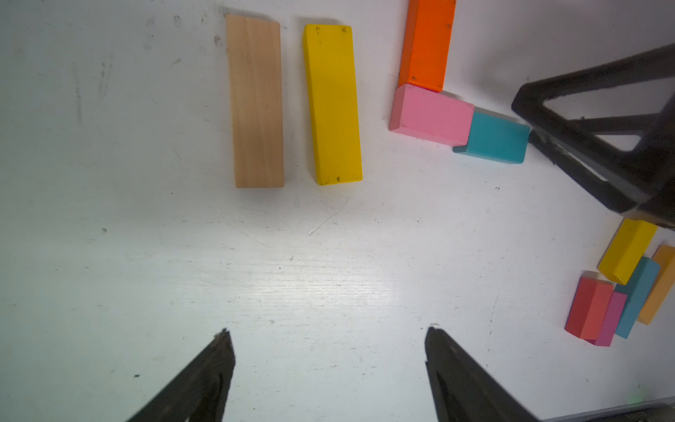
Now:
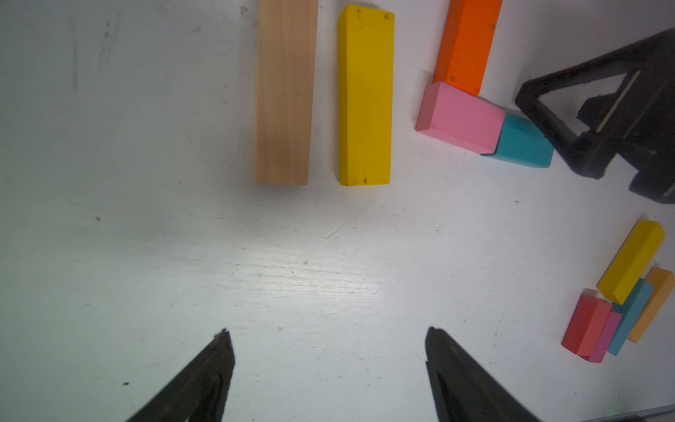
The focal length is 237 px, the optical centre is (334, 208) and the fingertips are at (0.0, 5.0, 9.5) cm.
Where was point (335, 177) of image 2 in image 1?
[312, 178]
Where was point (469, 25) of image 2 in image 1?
[425, 28]
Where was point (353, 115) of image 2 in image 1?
[322, 120]
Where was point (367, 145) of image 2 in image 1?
[338, 146]
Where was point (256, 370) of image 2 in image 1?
[253, 361]
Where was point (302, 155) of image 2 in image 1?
[276, 160]
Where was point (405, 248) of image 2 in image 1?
[386, 240]
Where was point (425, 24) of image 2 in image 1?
[385, 32]
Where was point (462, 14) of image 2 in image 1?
[417, 19]
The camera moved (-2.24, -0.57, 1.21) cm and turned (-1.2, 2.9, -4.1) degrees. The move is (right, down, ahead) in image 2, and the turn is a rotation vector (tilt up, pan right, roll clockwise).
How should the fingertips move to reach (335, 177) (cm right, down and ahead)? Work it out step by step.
Match in image 1: (312, 178)
Lens distortion: small
With the camera's turn undone = (312, 178) rotated by (1.2, -2.9, 4.1) degrees = (302, 171)
Shift in x = 302 - 335 = -33 px
Pixels from centre = 302 - 334 = -32 px
Depth = (focal length × move right - pixels from centre × move ahead) / shift = (237 × (-2.24) - (-32) × 1.21) / (-33) = (-530.88 - (-38.72)) / (-33) = -492.16 / (-33) = 14.9 cm
Right of the camera ≈ 0.0 cm
Down from the camera ≈ -1.8 cm
From the fingertips = (right, down, depth) - fingertips = (0.0, -1.8, 14.9) - (0.0, 5.0, 9.5) = (0.0, -6.8, 5.4) cm
Between the fingers? no
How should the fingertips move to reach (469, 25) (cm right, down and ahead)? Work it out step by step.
Match in image 1: (425, 28)
Lens distortion: small
With the camera's turn undone = (425, 28) rotated by (1.2, -2.9, 4.1) degrees = (425, 30)
Shift in x = 425 - 469 = -44 px
Pixels from centre = 425 - 334 = 91 px
Depth = (focal length × move right - pixels from centre × move ahead) / shift = (237 × (-2.24) - 91 × 1.21) / (-44) = (-530.88 - 110.11) / (-44) = -640.99 / (-44) = 14.6 cm
Right of the camera ≈ 8.4 cm
Down from the camera ≈ -10.6 cm
From the fingertips = (right, down, depth) - fingertips = (8.4, -10.6, 14.6) - (0.0, 5.0, 9.5) = (8.4, -15.6, 5.1) cm
Between the fingers? no
